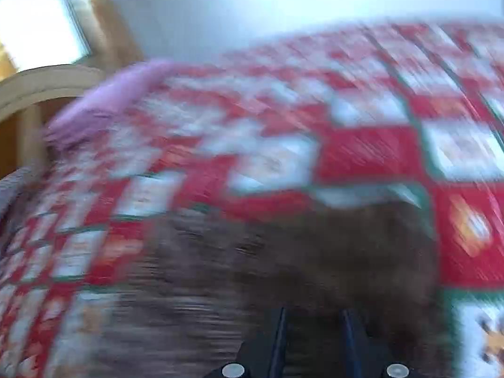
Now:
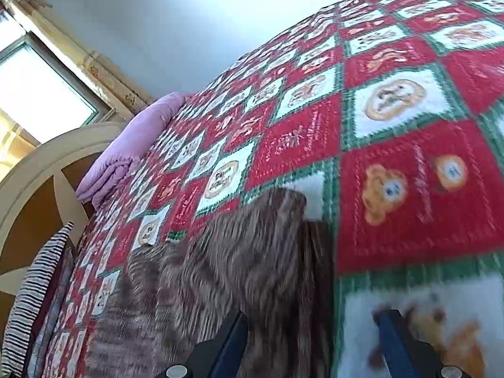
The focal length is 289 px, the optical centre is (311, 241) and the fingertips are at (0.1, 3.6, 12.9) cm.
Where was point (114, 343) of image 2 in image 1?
[159, 328]
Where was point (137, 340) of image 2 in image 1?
[192, 327]
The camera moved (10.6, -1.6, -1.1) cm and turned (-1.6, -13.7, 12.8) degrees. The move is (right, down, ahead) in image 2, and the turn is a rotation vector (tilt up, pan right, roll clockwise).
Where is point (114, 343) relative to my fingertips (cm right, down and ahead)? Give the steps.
Match in image 1: (159, 328)
Lens distortion: too large to triangulate
Depth ≈ 17.1 cm
Right of the camera ≈ -14.9 cm
Down from the camera ≈ 7.7 cm
From the fingertips = (right, down, depth) − fingertips = (-14.9, 7.7, 17.1) − (0.1, 3.6, 12.9) = (-15.0, 4.1, 4.2) cm
Between the fingers? no
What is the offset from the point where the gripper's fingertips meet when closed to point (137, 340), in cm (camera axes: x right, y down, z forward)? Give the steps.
Match in image 1: (192, 327)
Lens distortion: too large to triangulate
Depth ≈ 16.7 cm
Right of the camera ≈ -12.2 cm
Down from the camera ≈ 6.9 cm
From the fingertips = (right, down, depth) − fingertips = (-12.2, 6.9, 16.7) − (0.1, 3.6, 12.9) = (-12.3, 3.3, 3.8) cm
Between the fingers? no
